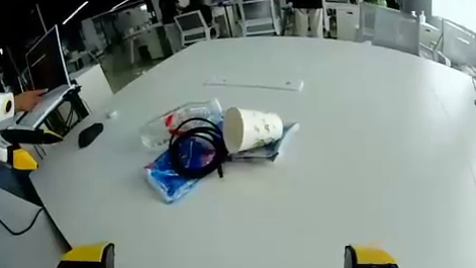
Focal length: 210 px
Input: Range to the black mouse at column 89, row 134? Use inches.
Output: around 21.6 in
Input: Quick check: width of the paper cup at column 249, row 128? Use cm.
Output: around 5.7 cm
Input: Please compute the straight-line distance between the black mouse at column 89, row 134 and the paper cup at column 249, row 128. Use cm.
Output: around 50.6 cm
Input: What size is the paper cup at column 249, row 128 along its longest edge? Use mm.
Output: around 95 mm
